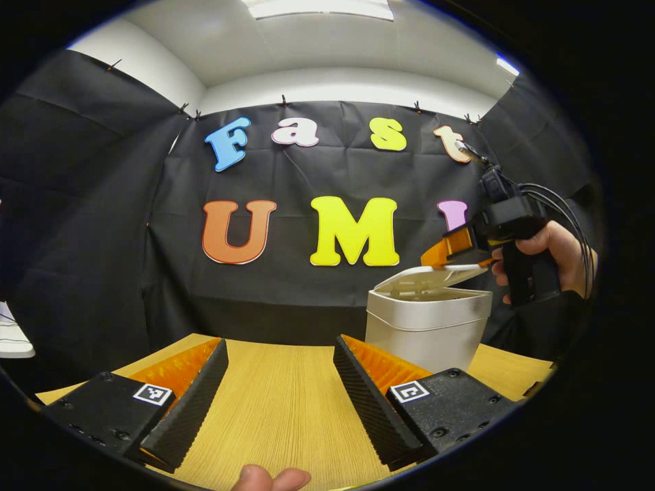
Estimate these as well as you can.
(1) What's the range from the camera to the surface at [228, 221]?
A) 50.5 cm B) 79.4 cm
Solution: B) 79.4 cm
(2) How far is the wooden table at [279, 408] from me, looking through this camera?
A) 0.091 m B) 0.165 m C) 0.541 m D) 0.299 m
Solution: D) 0.299 m
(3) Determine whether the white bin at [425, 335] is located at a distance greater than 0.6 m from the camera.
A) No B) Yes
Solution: A) No
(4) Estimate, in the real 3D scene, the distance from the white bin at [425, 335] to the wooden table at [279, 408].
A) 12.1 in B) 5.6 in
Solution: A) 12.1 in
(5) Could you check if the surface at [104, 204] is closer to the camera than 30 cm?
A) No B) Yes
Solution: A) No
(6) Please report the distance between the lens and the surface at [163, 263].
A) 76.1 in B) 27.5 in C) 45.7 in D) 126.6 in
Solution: B) 27.5 in
